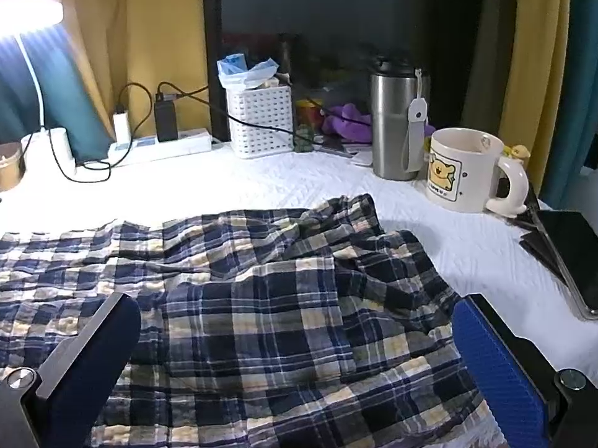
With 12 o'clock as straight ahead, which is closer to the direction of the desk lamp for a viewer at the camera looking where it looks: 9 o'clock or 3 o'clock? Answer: 9 o'clock
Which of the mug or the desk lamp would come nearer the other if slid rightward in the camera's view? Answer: the desk lamp
